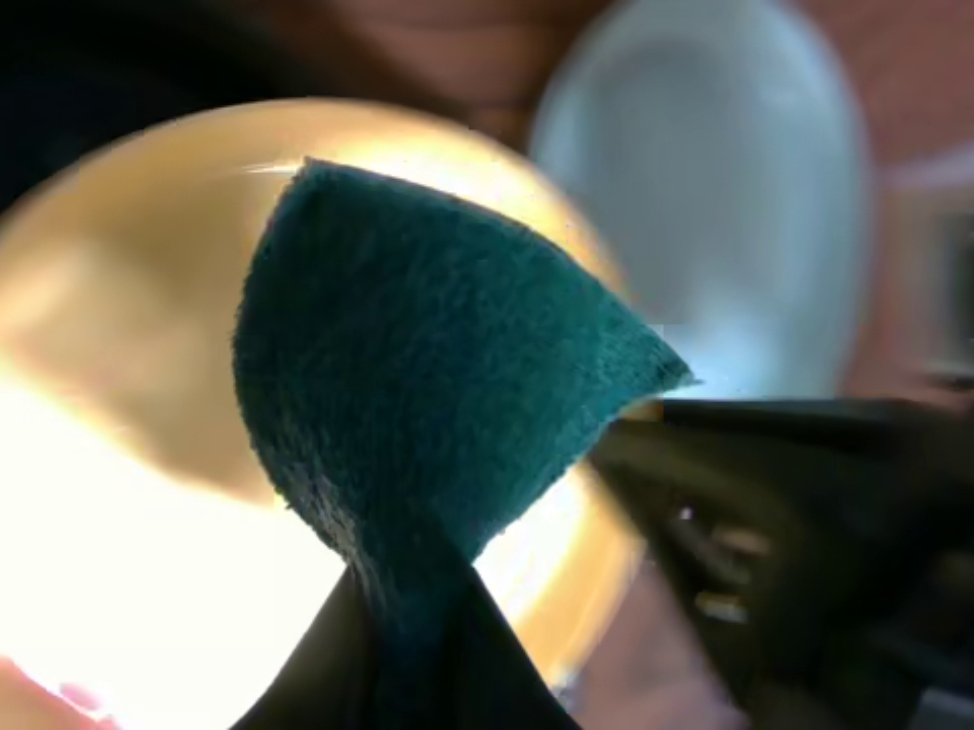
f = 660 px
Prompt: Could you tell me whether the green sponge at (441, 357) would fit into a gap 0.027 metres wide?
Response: Nope.

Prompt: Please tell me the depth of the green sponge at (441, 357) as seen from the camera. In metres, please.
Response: Around 0.083 metres.

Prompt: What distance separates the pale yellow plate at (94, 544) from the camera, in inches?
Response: Around 6.5 inches.

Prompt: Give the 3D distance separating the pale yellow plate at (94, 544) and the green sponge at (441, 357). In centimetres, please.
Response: Around 12.6 centimetres.

